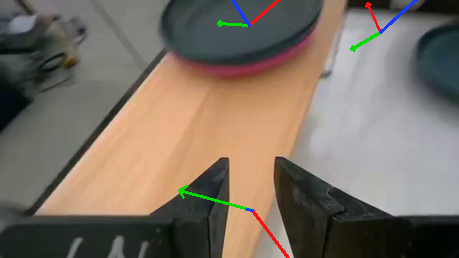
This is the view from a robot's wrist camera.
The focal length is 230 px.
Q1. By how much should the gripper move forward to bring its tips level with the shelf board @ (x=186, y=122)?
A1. Approximately 5.3 inches.

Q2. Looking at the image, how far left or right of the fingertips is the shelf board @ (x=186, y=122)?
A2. Left 2.3 inches.

